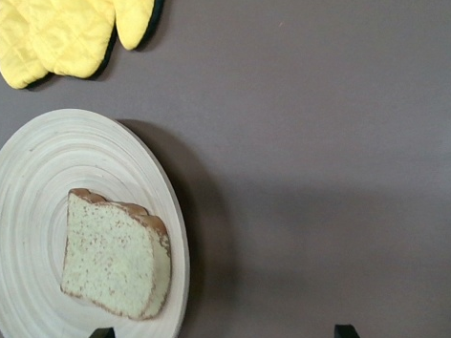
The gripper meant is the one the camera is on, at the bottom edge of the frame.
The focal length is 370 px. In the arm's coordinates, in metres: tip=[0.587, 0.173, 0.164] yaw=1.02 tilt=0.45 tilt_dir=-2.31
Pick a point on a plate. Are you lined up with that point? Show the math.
Plate: at (23, 178)
Spot straight below the gripper: (320, 259)
Gap right in the image ≈ -0.338 m
Gap up in the image ≈ 0.079 m
Image right, in the arm's axes = (cos(yaw), sin(yaw)) = (cos(1.02), sin(1.02)) = (0.523, 0.852)
Image up, in the arm's axes = (-sin(yaw), cos(yaw)) = (-0.852, 0.523)
Move = gap right * image right + gap up * image up = -0.338 * (0.523, 0.852) + 0.079 * (-0.852, 0.523) = (-0.244, -0.247) m
Goal = tip + move = (0.587, 0.173) + (-0.244, -0.247) = (0.343, -0.074) m
Distance to move = sqrt((-0.244)^2 + (-0.247)^2) = 0.347 m
Lined up (within 0.02 m)? 0.347 >= 0.02, so no
